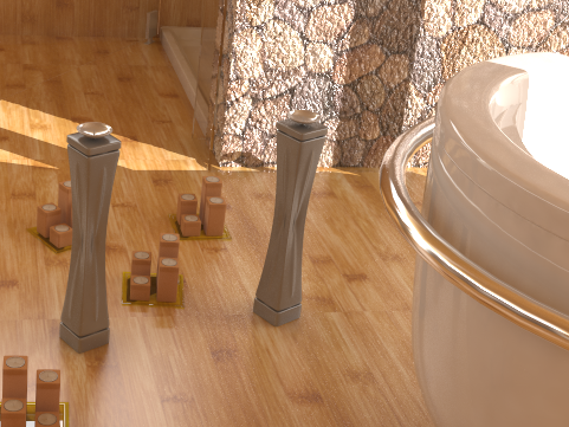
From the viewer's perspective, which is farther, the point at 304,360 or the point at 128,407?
the point at 304,360

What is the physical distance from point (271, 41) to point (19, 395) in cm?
135

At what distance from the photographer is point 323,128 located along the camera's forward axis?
84.9 inches

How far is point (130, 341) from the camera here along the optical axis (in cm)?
219

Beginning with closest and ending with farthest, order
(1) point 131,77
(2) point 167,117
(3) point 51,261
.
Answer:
1. (3) point 51,261
2. (2) point 167,117
3. (1) point 131,77

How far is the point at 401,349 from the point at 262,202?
2.35ft

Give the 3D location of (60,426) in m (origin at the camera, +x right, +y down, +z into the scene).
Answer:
(-0.41, 0.39, 1.91)

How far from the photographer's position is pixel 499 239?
4.85 ft

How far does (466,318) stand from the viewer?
62.0 inches

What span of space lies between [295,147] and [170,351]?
50cm

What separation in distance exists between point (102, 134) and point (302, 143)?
16.2 inches

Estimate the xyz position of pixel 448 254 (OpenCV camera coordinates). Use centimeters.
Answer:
(22, 6, 147)

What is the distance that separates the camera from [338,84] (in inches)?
117

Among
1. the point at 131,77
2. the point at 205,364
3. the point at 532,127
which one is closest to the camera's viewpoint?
the point at 532,127

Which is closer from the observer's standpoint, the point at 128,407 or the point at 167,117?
the point at 128,407

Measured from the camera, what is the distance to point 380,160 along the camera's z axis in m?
3.13

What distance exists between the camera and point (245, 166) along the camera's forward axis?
303 centimetres

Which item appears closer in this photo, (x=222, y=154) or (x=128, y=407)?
(x=128, y=407)

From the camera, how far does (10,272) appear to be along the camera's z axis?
237 cm

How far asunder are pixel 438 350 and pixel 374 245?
1.06m

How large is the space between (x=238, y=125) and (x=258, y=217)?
12.5 inches

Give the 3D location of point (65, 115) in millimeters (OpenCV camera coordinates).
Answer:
(-690, -310, 3257)

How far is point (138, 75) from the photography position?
367cm
